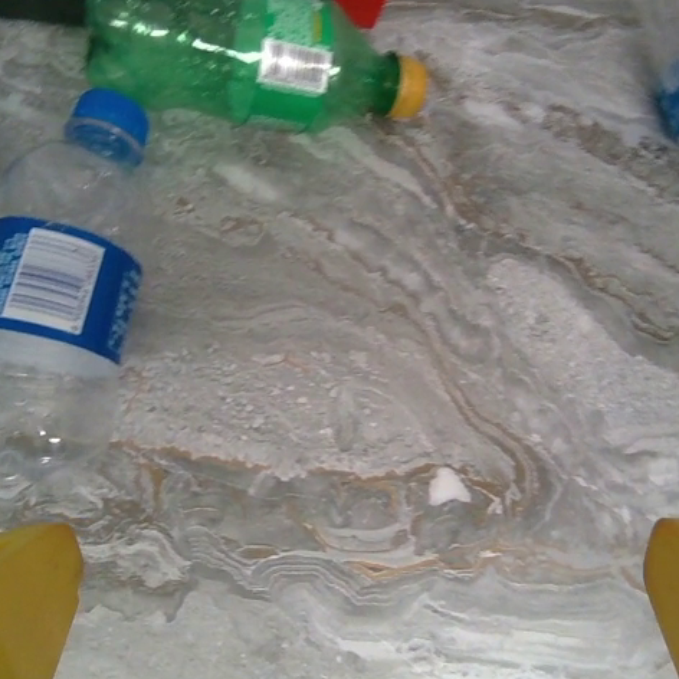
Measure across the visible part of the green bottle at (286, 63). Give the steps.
Real span ≈ 15.7 cm
Edges: (88, 63), (419, 63)
Apparent span = 419 − 88 = 331 px
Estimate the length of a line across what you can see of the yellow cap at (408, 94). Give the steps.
Real span ≈ 2.9 cm
Edges: (404, 118), (415, 59)
Apparent span = √((415 − 404)² + (118 − 59)²) = 60 px
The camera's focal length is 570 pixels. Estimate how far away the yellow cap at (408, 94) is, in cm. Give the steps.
Distance from the camera = focal length × real span ÷ apparent span = 570 × 2.9 ÷ 60 = 27.6 cm
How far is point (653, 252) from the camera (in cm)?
34.8
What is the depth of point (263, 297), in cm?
26.9
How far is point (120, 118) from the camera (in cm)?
23.2
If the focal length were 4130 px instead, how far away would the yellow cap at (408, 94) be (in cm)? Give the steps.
Distance from the camera = focal length × real span ÷ apparent span = 4130 × 2.9 ÷ 60 = 199.6 cm
